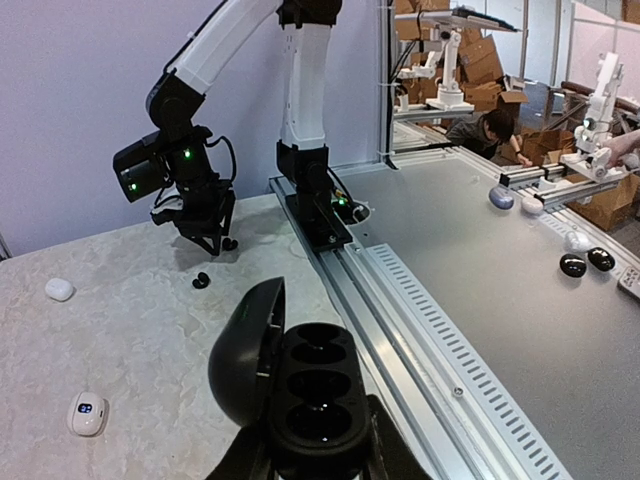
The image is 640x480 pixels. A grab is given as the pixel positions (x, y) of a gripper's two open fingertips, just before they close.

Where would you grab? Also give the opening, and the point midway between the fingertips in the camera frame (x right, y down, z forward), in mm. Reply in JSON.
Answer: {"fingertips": [[72, 443], [96, 390]], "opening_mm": 76, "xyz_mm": [-268, 208, 290]}

